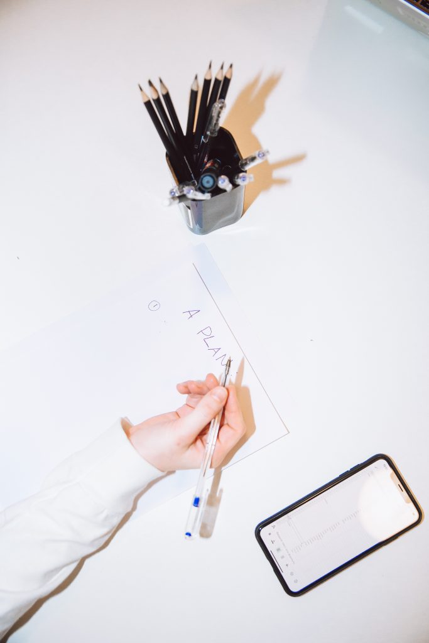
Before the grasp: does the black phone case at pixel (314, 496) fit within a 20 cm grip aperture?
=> Yes
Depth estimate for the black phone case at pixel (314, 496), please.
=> Around 38.0 cm
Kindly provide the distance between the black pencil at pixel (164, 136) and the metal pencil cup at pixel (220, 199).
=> Around 6.5 cm
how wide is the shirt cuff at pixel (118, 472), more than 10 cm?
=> No
